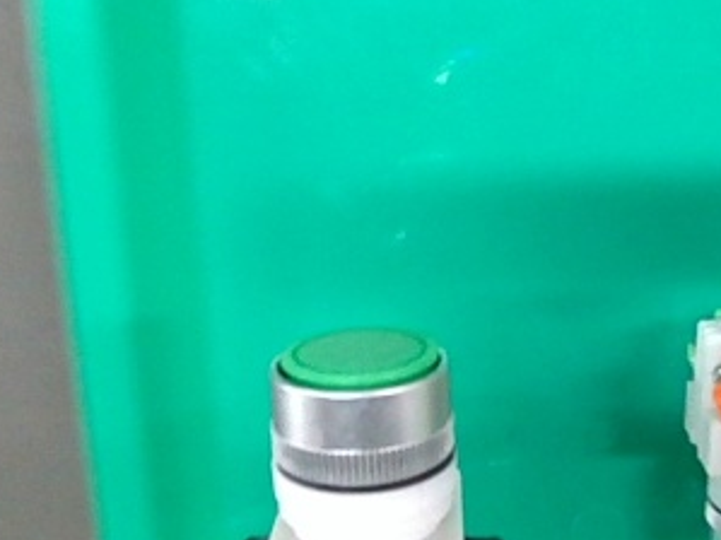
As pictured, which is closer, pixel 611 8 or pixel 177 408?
pixel 611 8

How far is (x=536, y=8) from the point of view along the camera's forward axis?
0.227m

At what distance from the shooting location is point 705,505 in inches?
9.99

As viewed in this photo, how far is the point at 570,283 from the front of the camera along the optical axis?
24.3 cm

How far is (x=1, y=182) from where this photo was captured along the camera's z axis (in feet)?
0.842

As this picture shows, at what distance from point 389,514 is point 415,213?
118 millimetres

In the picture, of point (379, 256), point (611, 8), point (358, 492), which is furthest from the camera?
point (379, 256)

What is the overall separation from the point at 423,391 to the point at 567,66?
12.3cm

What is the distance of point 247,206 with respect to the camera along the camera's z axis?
24.9cm

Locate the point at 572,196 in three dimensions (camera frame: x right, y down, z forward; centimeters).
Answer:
(5.5, -1.9, 23.8)

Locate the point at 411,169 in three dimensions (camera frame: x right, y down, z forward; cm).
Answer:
(1.3, -2.6, 24.1)

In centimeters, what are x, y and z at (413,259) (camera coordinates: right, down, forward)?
(1.4, -0.3, 24.7)

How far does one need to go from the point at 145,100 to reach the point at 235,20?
0.099 ft

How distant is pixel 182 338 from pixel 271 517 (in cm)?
6.1

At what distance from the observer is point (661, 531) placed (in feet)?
0.845

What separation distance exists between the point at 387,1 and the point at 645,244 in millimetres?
90

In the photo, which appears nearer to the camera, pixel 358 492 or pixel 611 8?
pixel 358 492

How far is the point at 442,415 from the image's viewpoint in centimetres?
14.0

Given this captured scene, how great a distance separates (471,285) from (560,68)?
0.060m

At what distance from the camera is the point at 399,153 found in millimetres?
240

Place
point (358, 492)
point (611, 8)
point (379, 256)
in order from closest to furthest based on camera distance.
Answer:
1. point (358, 492)
2. point (611, 8)
3. point (379, 256)

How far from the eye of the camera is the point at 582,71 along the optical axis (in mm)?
230

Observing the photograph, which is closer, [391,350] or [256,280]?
[391,350]
